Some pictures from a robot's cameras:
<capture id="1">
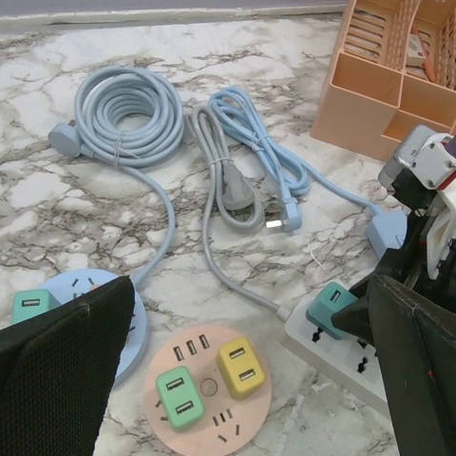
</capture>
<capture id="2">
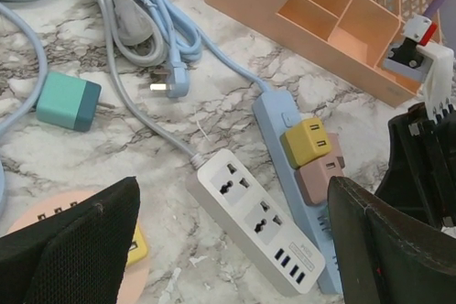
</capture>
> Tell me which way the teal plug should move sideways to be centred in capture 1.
Right.
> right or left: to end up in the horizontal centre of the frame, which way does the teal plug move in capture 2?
Right.
